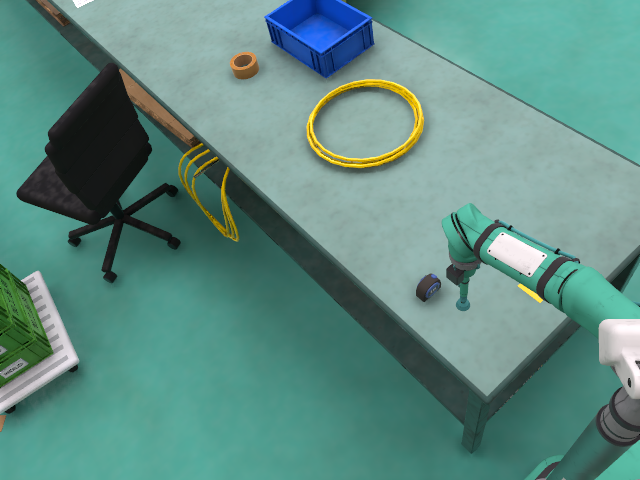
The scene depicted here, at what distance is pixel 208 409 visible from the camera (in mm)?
2327

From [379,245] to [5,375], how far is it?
5.560 ft

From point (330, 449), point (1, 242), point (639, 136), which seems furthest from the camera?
point (1, 242)

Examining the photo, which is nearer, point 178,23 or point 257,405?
point 257,405

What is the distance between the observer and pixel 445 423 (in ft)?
7.025

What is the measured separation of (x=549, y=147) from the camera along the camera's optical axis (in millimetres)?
1845

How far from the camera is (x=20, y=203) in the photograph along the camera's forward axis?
10.408 ft

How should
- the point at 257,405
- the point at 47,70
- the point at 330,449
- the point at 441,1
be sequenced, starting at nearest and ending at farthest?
the point at 330,449, the point at 257,405, the point at 441,1, the point at 47,70

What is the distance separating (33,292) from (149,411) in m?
0.828

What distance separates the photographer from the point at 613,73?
296.9cm

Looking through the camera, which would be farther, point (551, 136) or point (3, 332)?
point (3, 332)

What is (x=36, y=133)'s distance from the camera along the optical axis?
348.6 centimetres

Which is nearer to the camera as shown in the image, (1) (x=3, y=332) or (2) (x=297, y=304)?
(1) (x=3, y=332)

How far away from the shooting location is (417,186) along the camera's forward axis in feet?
6.061

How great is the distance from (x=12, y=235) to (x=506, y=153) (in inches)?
100.83

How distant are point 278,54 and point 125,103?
646mm

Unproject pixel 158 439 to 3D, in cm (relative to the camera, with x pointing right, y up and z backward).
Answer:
(-65.0, -80.3, -229.3)

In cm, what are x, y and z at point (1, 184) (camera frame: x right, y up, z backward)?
(-183.7, 32.0, -328.5)

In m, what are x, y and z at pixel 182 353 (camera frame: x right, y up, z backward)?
(-0.601, -0.496, -2.488)

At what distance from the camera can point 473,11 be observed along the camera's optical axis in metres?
3.432

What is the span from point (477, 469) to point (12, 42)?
4119 mm

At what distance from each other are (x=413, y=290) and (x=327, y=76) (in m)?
0.982

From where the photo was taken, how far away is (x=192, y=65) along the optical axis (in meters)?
2.395
